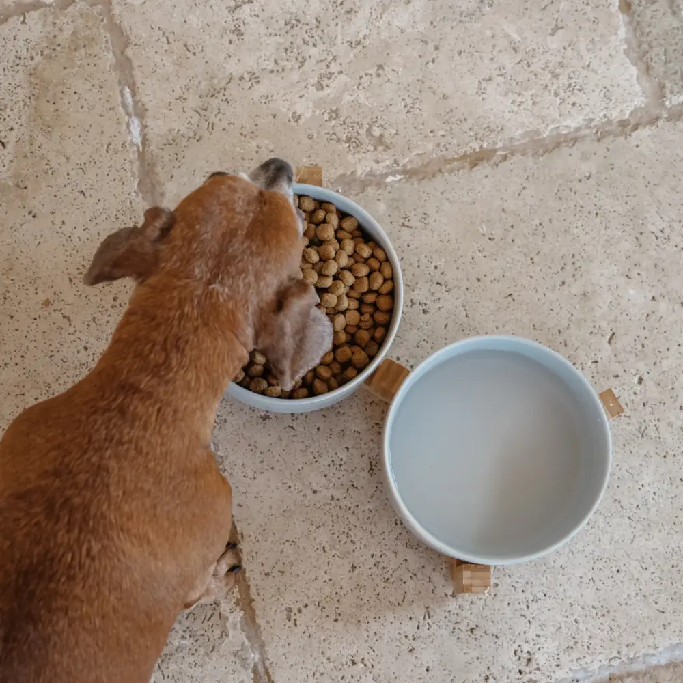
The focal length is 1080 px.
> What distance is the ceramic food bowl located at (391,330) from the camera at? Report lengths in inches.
29.8 in
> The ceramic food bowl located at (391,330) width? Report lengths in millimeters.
145 mm
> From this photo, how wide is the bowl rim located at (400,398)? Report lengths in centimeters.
15.8 cm
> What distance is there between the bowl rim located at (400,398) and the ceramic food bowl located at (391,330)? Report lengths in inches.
1.9 in
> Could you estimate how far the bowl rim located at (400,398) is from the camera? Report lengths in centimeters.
75.7 cm
